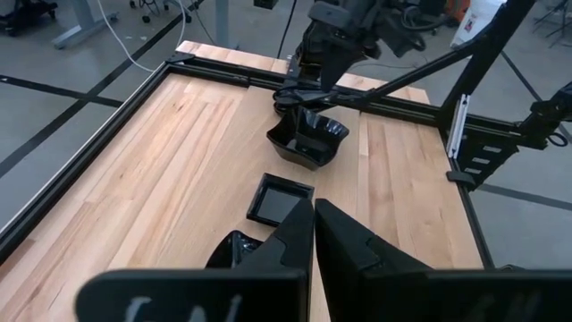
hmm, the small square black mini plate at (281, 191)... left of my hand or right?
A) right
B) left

B

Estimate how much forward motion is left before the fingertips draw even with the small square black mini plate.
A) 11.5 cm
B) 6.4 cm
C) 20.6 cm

C

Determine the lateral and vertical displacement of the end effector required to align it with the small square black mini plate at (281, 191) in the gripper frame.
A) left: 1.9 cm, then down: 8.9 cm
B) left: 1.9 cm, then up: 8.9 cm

A

